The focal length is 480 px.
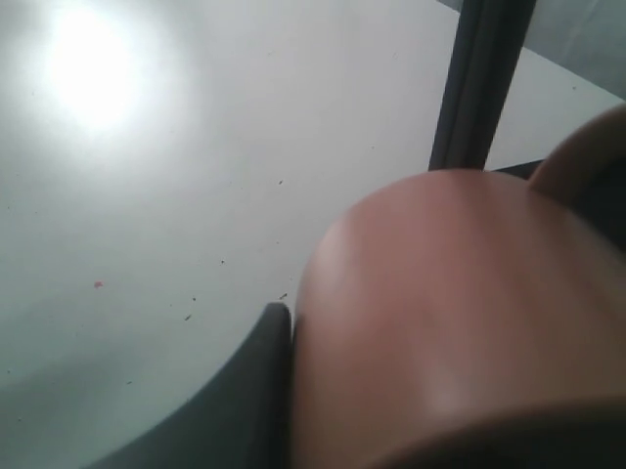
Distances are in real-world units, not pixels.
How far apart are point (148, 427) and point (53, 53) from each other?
0.52 m

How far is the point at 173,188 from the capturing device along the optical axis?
45.7cm

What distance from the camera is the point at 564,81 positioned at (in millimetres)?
529

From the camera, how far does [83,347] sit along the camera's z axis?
353 mm

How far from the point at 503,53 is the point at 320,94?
417 millimetres

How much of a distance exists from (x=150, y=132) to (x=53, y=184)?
107mm

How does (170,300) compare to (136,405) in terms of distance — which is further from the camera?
(170,300)

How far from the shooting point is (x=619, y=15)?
0.60 meters

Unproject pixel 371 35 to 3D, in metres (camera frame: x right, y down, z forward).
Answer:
(0.076, -0.228, 0.619)

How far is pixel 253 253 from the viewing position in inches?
15.79

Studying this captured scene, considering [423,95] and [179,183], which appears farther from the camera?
[423,95]

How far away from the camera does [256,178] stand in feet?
1.51

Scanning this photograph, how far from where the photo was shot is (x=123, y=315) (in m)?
0.37

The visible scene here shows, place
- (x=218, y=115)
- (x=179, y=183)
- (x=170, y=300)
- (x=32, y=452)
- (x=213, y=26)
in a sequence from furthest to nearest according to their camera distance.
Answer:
1. (x=213, y=26)
2. (x=218, y=115)
3. (x=179, y=183)
4. (x=170, y=300)
5. (x=32, y=452)

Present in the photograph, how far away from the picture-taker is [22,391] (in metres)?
0.33

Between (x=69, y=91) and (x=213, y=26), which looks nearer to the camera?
(x=69, y=91)

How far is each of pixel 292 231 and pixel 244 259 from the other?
49 millimetres

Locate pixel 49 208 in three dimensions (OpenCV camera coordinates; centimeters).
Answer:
(-24.1, -0.5, 44.7)

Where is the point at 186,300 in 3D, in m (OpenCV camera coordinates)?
(-0.097, 0.067, 0.375)

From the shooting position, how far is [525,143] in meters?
0.47

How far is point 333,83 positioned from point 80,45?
34.8cm

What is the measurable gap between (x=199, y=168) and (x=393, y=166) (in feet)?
0.62

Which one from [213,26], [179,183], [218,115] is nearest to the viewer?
[179,183]
